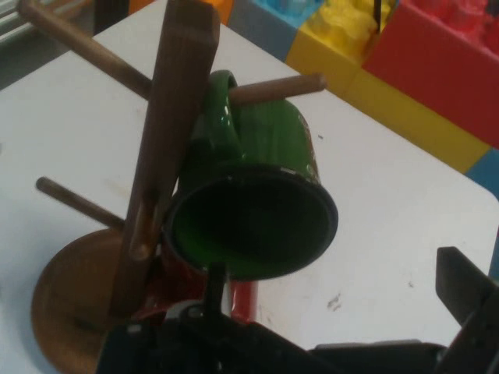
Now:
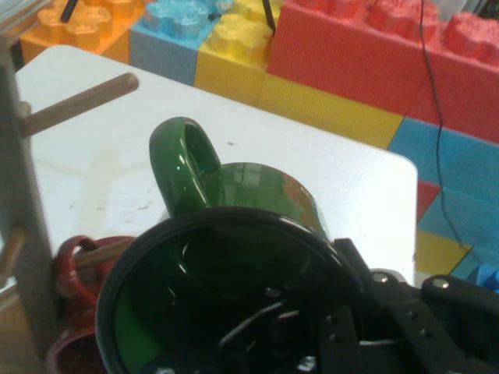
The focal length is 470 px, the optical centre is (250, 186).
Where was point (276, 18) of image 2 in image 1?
[384, 12]
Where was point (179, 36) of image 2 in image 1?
[283, 10]
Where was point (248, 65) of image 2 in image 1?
[345, 56]
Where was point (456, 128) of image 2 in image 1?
out of view
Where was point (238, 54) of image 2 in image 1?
[338, 42]
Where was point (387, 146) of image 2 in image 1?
[466, 171]
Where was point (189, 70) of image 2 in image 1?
[284, 46]
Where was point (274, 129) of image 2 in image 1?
[364, 131]
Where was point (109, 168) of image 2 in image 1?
hidden
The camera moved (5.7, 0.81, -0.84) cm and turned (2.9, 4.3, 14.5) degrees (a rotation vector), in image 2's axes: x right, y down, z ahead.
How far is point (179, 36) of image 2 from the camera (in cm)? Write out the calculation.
Same point in image 1: (283, 10)
Lens distortion: small
Without the rotation = (283, 10) rotated by (-2.9, -4.3, -14.5) degrees = (206, 38)
Parallax in x = 206 - 179 = 27 px
Pixels from centre = 206 - 250 = -44 px
Depth = (focal length * move right - pixels from centre * move ahead) / parallax = (470 * 5.7 - (-44) * (-0.84)) / 27 = (2679 - 36.96) / 27 = 2642.04 / 27 = 97.9 cm
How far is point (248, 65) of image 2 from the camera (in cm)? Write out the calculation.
Same point in image 1: (345, 56)
Lens distortion: small
Without the rotation = (345, 56) rotated by (-2.9, -4.3, -14.5) degrees = (276, 67)
Parallax in x = 276 - 248 = 28 px
Pixels from centre = 276 - 250 = 26 px
Depth = (focal length * move right - pixels from centre * move ahead) / parallax = (470 * 5.7 - 26 * (-0.84)) / 28 = (2679 - (-21.84)) / 28 = 2700.84 / 28 = 96.5 cm
